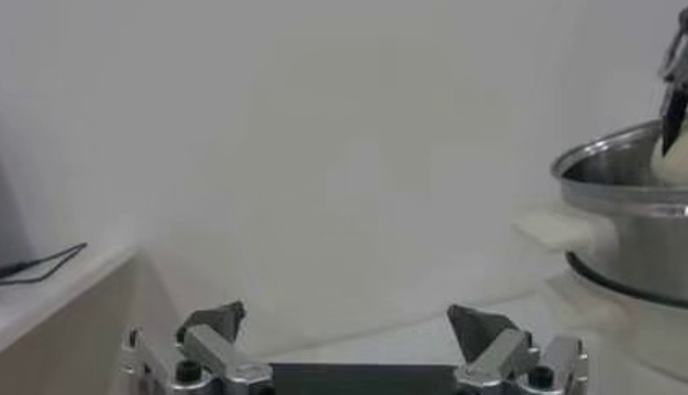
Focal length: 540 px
Which of these is closer to the viewer: the spot at (560, 291) or the spot at (361, 121)?
(a) the spot at (361, 121)
(b) the spot at (560, 291)
Answer:
(b)
Tell me if the spot at (91, 373) is nearer to the camera than 0.3 m.
(a) Yes
(b) No
Answer:
(b)
Determine whether the spot at (231, 31) is positioned at a distance of less than 0.36 m from the camera.
(a) Yes
(b) No
Answer:
(b)
What's the 3D distance the spot at (236, 47) to the spot at (108, 303)?
(a) 0.414 m
(b) 0.859 m
Answer:
(a)
distance from camera to the spot at (108, 303)?
(a) 0.221 m
(b) 1.452 m
(c) 0.414 m
(d) 0.776 m
Answer:
(d)
